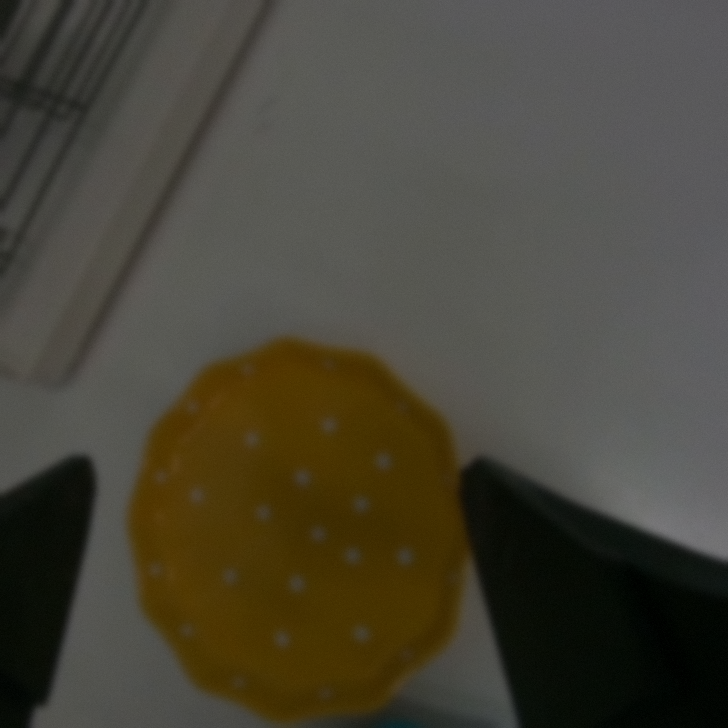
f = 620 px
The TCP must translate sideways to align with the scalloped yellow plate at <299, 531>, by 1.0 centimeters to the right.
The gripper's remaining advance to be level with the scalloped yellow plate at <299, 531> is 7.5 centimeters.
